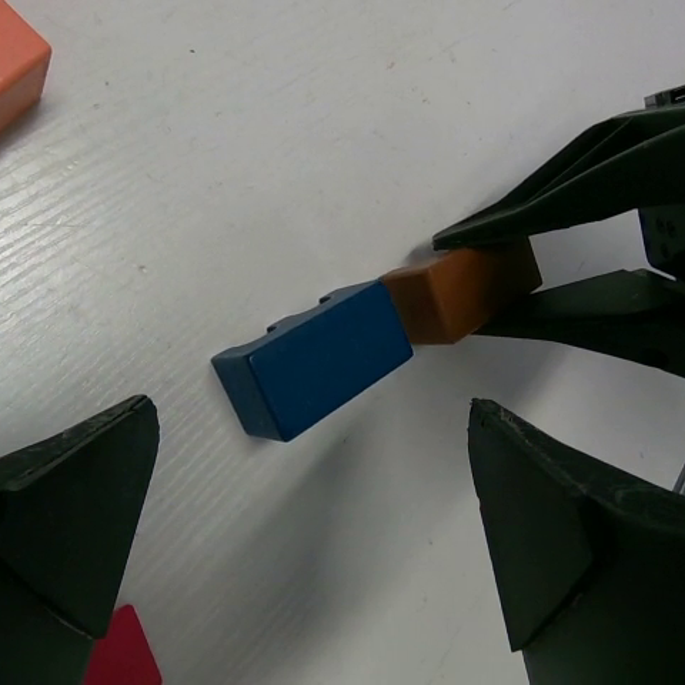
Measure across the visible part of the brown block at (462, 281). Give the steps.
Actual size ≈ 3.0 cm
Edges: (452, 251), (478, 328)
Size in the image = sqrt((478 - 452)^2 + (328 - 251)^2) = 81 px
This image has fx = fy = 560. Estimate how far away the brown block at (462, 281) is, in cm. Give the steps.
Distance = focal length * actual size / size in the image = 560 * 3.0 / 81 = 20.7 cm
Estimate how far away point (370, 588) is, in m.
0.219
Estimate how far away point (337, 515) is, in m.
0.213
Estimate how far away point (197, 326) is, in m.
0.187
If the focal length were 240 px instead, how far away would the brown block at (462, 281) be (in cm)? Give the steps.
Distance = focal length * actual size / size in the image = 240 * 3.0 / 81 = 8.9 cm
